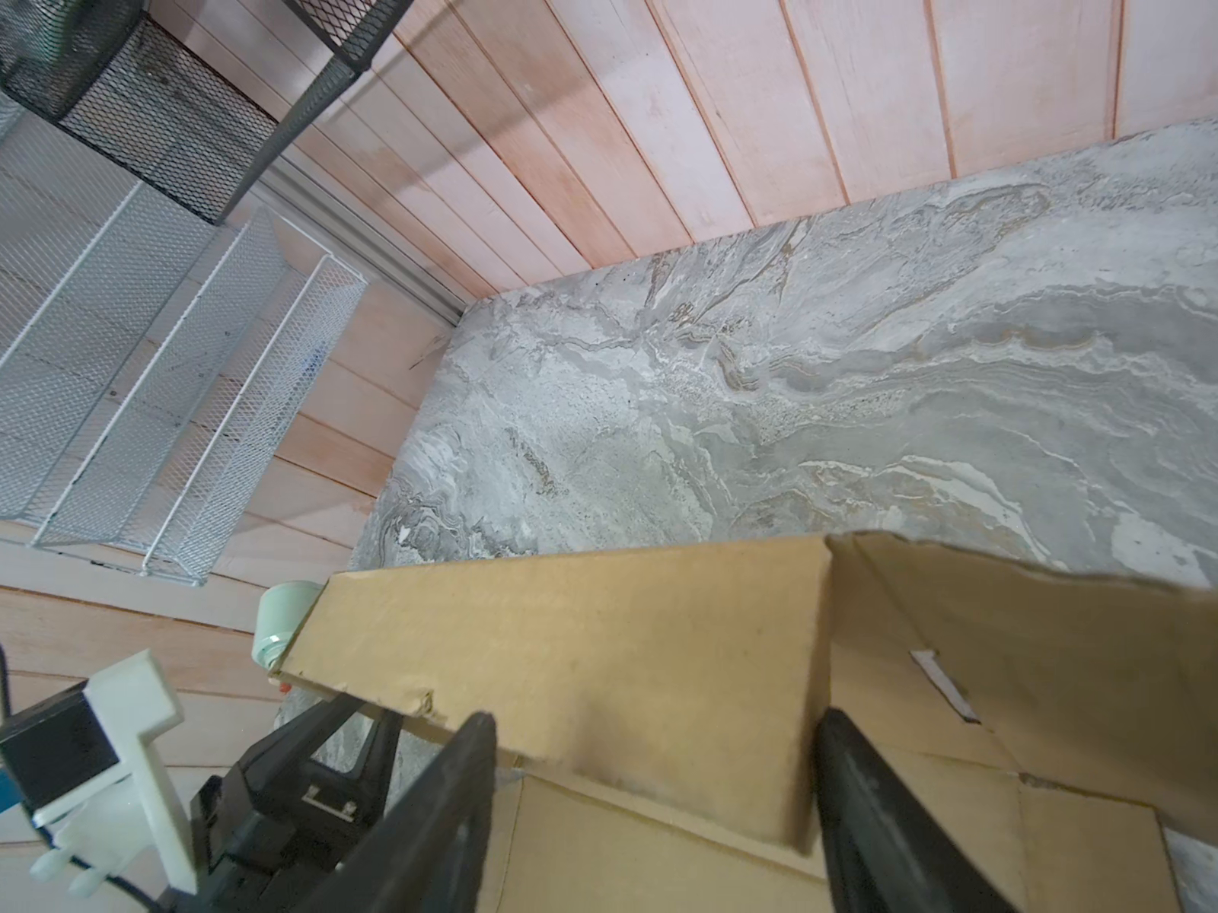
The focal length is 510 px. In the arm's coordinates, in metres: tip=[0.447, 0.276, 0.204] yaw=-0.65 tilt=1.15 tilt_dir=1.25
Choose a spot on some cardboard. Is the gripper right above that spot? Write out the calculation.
Cardboard: at (645, 663)
Going straight down, the gripper lands at: (647, 739)
Gap right in the image ≈ -0.002 m
Gap up in the image ≈ 0.013 m
Image right, in the arm's axes = (cos(yaw), sin(yaw)) = (cos(-0.65), sin(-0.65)) = (0.796, -0.605)
Image up, in the arm's axes = (-sin(yaw), cos(yaw)) = (0.605, 0.796)
Move = gap right × image right + gap up × image up = -0.002 × (0.796, -0.605) + 0.013 × (0.605, 0.796) = (0.006, 0.012) m
Goal = tip + move = (0.447, 0.276) + (0.006, 0.012) = (0.453, 0.288) m
Length of the move = √(0.006² + 0.012²) = 0.013 m
Lined up (within 0.02 m)? 0.013 < 0.02, so yes
